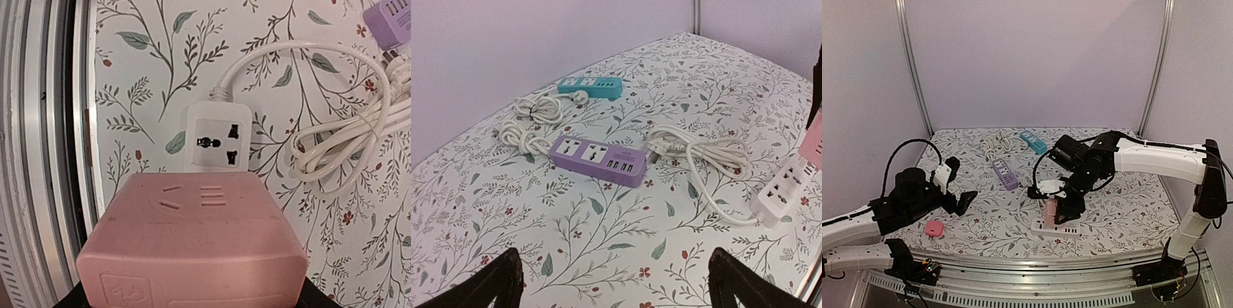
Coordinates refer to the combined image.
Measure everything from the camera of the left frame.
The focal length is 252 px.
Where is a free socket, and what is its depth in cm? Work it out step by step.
Location: (215, 136)
Edge pixels: (216, 167), (219, 121)
Size in pixels = √((219 - 216)² + (167 - 121)²) = 46 px
Actual size ≈ 3.4 cm
Depth = focal length · actual size / size in pixels = 252 · 3.4 / 46 = 18.6 cm
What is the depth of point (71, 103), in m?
0.233
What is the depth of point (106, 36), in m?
0.212
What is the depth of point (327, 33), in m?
0.204
